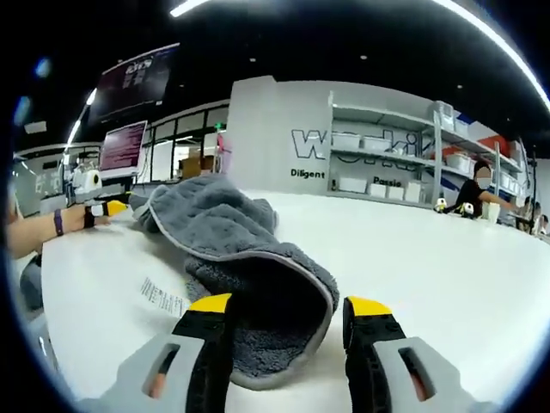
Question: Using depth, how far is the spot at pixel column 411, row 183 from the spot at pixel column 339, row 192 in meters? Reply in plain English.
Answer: Approximately 1.05 meters.

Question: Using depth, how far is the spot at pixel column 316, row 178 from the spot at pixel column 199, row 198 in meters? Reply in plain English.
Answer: Approximately 2.57 meters.

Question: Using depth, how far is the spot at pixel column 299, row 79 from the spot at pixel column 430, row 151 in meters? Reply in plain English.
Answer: Approximately 2.45 meters.

